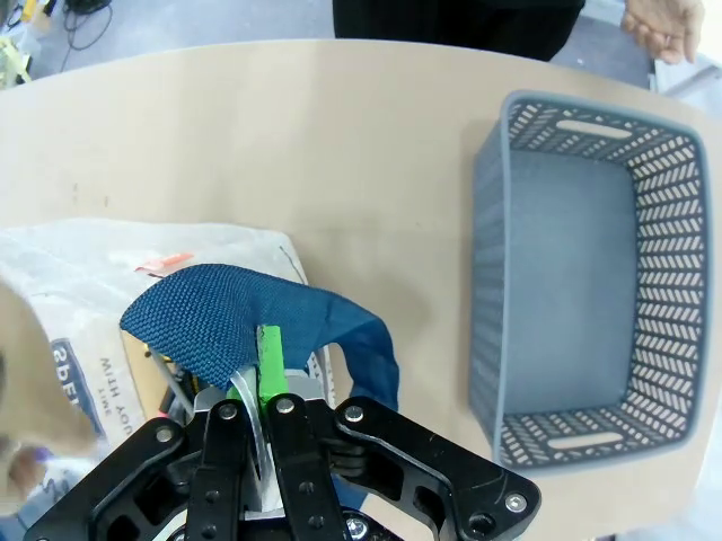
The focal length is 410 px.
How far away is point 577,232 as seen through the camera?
0.333m

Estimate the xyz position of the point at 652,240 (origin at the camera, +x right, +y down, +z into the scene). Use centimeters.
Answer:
(27.6, -3.6, 31.9)

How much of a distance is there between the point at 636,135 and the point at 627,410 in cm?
26.0

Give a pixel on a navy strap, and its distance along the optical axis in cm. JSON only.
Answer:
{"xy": [243, 322], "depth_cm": 13.2}

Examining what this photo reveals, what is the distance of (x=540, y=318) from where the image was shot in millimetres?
338

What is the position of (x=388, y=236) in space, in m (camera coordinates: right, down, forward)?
(0.022, -0.035, 0.333)

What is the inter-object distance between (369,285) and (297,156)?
4.87 inches

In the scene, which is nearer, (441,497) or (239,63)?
(441,497)

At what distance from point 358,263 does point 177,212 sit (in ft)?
0.539

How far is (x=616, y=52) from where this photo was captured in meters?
0.889

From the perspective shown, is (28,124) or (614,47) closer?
(28,124)

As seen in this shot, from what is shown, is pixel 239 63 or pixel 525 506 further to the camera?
pixel 239 63

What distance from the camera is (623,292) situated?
338 millimetres

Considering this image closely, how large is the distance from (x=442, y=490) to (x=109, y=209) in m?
0.372

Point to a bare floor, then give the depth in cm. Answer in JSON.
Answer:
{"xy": [575, 271], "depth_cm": 33.5}

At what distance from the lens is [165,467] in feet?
0.293

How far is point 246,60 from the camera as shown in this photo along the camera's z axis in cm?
32.2

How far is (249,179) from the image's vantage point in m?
0.330

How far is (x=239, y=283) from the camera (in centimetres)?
14.2
